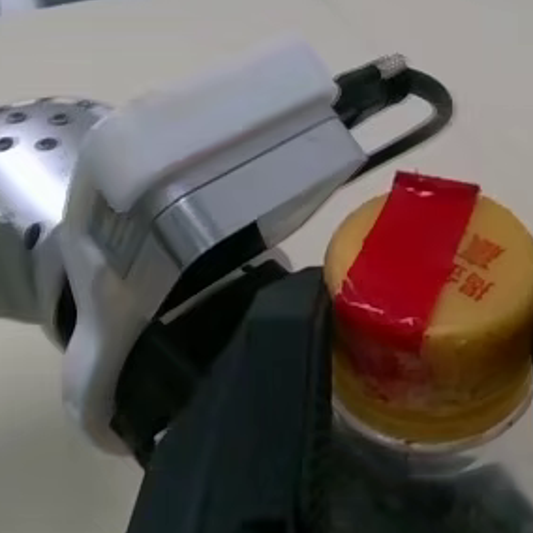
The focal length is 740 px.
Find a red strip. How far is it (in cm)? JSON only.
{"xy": [396, 276], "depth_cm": 9.0}
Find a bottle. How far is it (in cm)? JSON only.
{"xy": [456, 417], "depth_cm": 9.3}
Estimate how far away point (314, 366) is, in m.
0.073
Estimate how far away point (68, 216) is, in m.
0.147
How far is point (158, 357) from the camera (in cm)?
15.1
